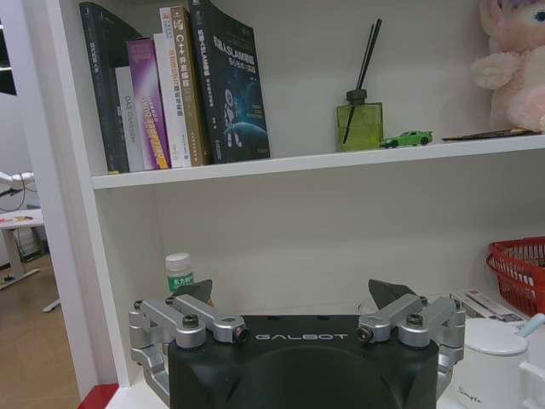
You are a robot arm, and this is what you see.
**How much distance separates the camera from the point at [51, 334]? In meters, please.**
2.334 meters

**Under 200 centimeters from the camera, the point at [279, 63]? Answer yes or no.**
Yes

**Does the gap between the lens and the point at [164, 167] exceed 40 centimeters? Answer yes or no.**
Yes

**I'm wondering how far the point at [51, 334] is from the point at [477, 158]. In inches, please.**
108.2 inches

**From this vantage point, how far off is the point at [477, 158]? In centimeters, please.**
70.1 centimeters

